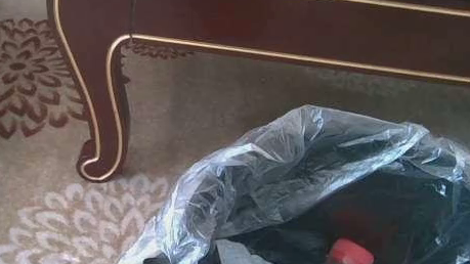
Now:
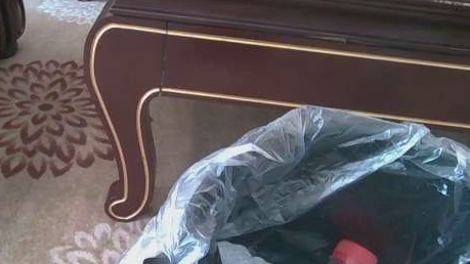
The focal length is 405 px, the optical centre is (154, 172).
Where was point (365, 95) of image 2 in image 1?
[347, 43]
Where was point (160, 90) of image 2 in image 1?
[130, 37]
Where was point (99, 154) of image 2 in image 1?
[73, 113]
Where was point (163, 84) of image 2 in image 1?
[133, 30]
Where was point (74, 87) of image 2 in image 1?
[48, 46]
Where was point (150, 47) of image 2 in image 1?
out of view
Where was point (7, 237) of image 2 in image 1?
out of view
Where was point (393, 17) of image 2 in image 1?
out of view
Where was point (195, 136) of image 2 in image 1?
[174, 97]
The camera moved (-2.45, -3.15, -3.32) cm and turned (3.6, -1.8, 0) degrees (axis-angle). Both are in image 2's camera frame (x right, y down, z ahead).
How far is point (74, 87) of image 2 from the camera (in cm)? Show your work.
Match in image 1: (48, 46)
Lens distortion: small
With the camera's turn undone = (48, 46) rotated by (-3.6, 1.8, 0) degrees = (63, 74)
Disparity in y = 74 - 87 = -13 px
Pixels from centre = 74 - 172 = -98 px
Depth = (focal length · move down - pixels from centre · move ahead) / disparity = (405 · (-3.15) - (-98) · (-3.32)) / (-13) = (-1275.75 - 325.36) / (-13) = -1601.11 / (-13) = 123.2 cm
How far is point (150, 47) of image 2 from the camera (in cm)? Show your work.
Match in image 1: out of view, so can't triangulate
Estimated depth ≈ 58.0 cm
